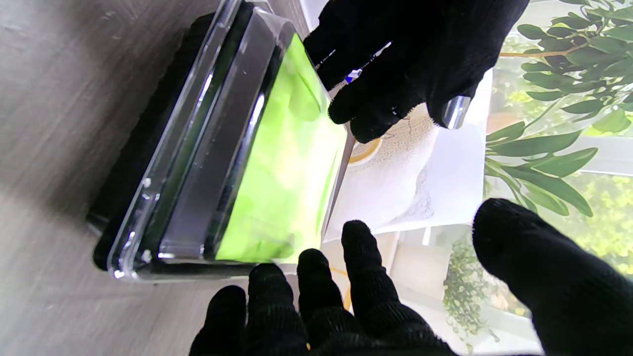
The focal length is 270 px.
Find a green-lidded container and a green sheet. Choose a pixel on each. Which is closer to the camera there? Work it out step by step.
Green-lidded container: pixel (211, 206), depth: about 12.7 cm
Green sheet: pixel (280, 208), depth: about 17.3 cm
Comparison: 12.7 < 17.3
Answer: green-lidded container
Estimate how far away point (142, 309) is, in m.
0.17
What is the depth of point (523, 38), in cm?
43.2
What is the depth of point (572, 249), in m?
0.06
